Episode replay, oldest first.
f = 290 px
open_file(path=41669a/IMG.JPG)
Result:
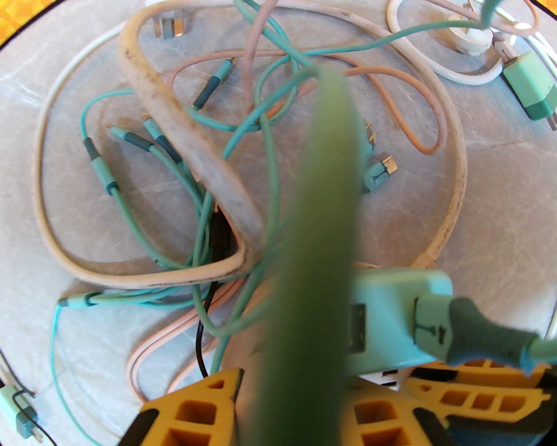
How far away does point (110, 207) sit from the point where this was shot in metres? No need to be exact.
0.15 m
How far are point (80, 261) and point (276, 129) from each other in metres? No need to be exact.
0.14 m
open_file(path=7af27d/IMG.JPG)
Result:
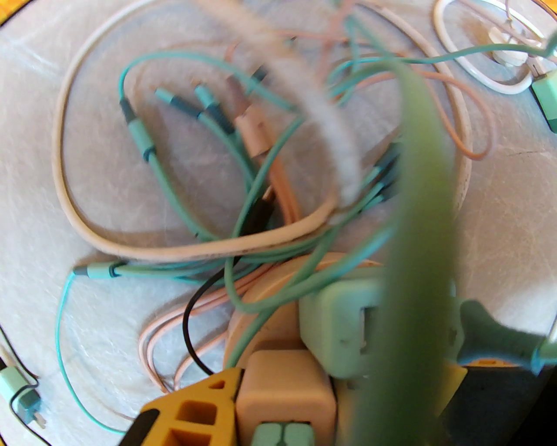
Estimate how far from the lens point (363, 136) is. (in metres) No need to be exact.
0.14 m
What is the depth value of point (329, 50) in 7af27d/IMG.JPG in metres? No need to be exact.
0.14 m
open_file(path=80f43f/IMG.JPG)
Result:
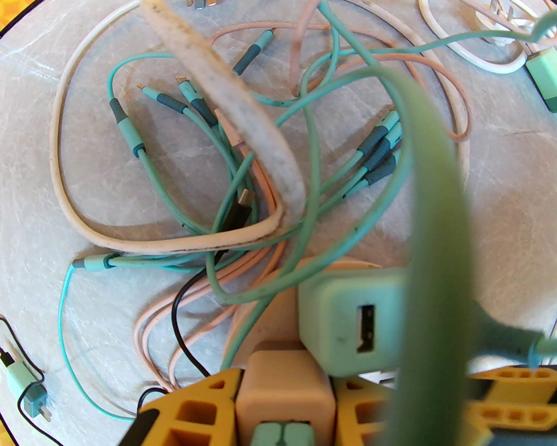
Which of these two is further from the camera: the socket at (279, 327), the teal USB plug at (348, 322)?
The socket
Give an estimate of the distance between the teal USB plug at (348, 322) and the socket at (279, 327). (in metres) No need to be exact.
0.04 m
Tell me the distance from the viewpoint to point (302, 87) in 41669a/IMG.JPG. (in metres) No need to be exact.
0.15 m
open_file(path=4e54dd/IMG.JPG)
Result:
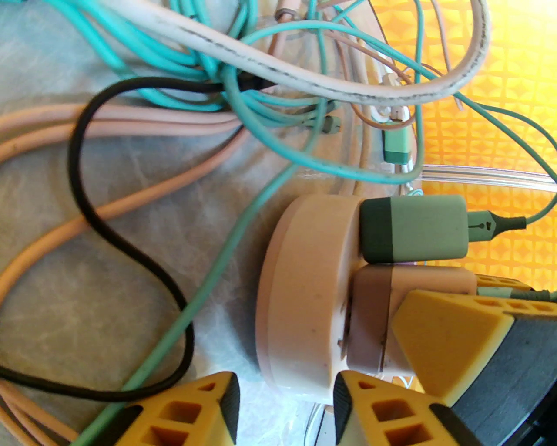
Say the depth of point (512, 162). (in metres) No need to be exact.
0.56 m
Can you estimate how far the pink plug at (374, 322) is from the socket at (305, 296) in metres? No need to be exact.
0.03 m
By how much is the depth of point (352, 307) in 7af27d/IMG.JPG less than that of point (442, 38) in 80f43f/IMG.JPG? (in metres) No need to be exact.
0.06 m
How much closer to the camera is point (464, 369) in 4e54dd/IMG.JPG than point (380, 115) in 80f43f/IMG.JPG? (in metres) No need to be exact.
0.08 m
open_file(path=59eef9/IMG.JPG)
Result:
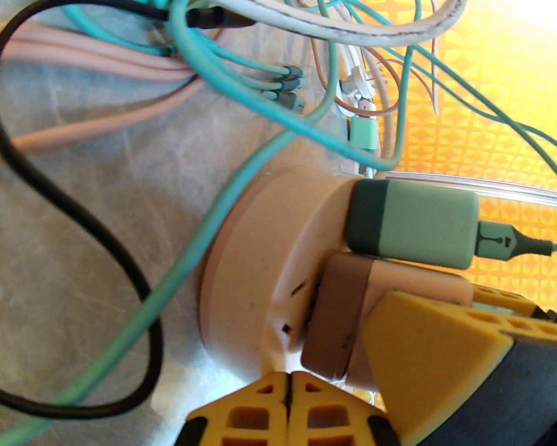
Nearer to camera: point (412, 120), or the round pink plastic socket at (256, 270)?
The round pink plastic socket at (256, 270)
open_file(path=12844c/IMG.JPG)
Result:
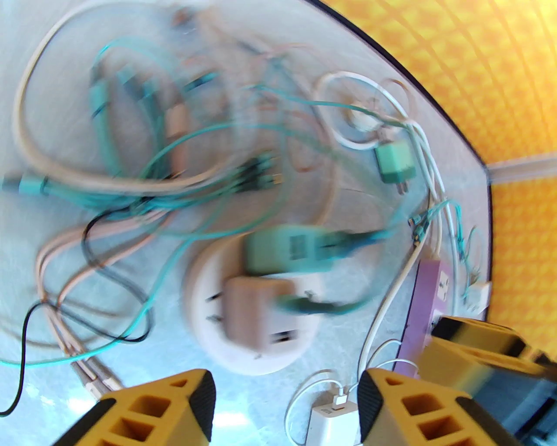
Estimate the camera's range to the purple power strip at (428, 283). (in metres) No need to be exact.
0.32 m
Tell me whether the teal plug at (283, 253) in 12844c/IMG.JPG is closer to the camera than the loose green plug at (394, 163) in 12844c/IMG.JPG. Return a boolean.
True
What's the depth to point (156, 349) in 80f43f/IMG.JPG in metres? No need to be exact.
0.15 m
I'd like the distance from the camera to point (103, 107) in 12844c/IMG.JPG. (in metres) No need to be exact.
0.15 m
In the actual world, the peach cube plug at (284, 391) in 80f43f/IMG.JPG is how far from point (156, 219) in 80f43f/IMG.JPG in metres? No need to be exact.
0.12 m
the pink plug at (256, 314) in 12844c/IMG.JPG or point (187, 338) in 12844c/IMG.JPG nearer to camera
The pink plug at (256, 314) in 12844c/IMG.JPG
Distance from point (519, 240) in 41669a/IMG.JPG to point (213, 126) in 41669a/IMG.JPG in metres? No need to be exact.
0.20 m
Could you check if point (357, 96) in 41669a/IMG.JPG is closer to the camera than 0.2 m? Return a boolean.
True
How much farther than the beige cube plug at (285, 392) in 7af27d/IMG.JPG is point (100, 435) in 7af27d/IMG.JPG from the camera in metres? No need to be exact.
0.09 m
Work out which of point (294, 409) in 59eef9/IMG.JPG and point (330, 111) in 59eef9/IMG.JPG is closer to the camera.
Point (294, 409) in 59eef9/IMG.JPG
